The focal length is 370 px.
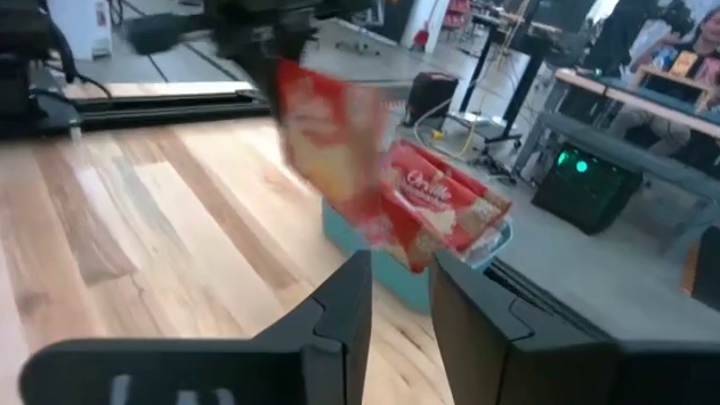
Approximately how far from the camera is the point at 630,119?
251.1 cm

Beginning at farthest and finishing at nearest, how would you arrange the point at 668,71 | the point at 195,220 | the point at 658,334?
the point at 668,71 → the point at 658,334 → the point at 195,220

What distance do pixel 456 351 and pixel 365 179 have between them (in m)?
0.17

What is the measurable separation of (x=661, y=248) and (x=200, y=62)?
13.219ft

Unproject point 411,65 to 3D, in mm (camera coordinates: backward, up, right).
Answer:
(-4847, 1806, 679)

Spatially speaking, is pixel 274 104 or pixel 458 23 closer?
pixel 274 104

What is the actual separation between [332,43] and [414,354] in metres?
5.17

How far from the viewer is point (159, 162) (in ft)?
1.63

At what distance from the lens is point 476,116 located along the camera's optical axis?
360.3 centimetres

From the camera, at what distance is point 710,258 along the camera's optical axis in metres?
2.27

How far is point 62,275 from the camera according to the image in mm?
323

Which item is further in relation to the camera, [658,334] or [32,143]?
[658,334]

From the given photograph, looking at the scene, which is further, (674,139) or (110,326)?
(674,139)

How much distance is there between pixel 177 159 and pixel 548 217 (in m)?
2.45

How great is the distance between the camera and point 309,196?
20.16 inches

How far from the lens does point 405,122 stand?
335.8 cm

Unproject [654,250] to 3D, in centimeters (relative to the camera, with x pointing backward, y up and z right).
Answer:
(-237.2, -31.7, 194.9)

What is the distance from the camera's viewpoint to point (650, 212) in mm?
2879

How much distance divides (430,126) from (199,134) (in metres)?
3.02

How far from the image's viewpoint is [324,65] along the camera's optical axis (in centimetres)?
409.7

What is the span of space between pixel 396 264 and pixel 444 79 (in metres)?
3.23

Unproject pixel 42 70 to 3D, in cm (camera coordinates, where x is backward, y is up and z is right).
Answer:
(-55.3, 19.7, -47.2)

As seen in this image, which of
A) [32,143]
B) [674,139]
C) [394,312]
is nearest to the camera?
[394,312]
